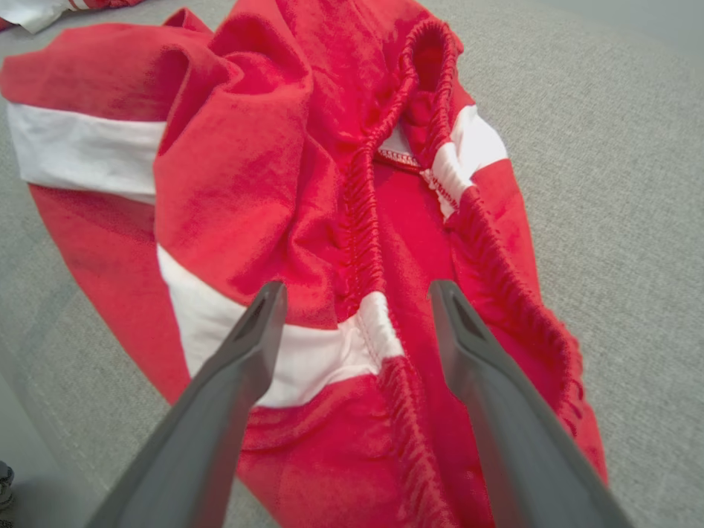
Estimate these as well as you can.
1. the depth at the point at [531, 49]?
Maybe 23.9 centimeters.
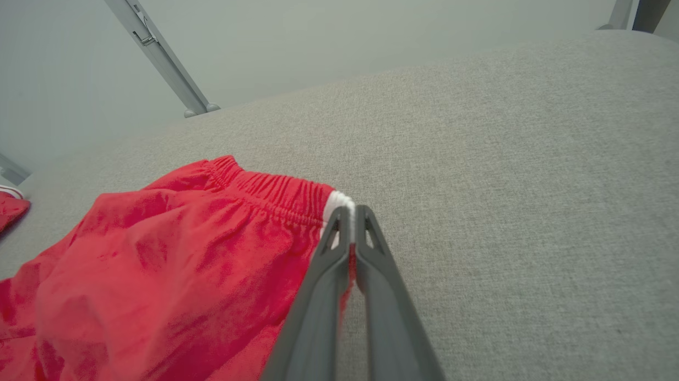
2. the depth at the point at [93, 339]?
Maybe 13.0 centimeters.
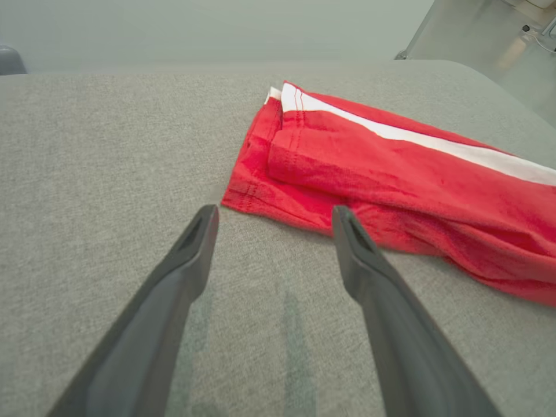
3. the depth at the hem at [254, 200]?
Maybe 17.2 centimeters.
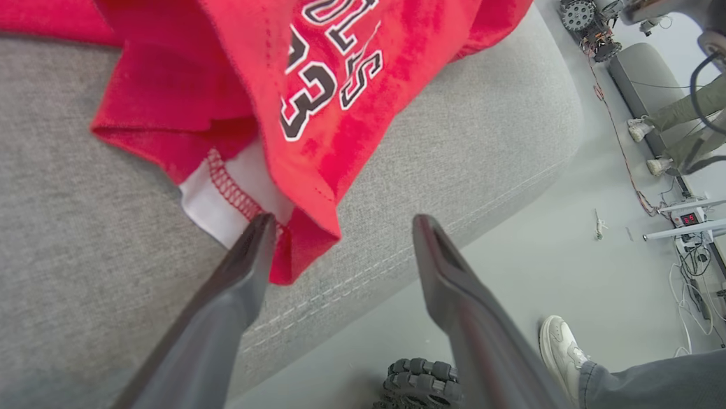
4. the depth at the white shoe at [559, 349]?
Maybe 76.2 centimeters.
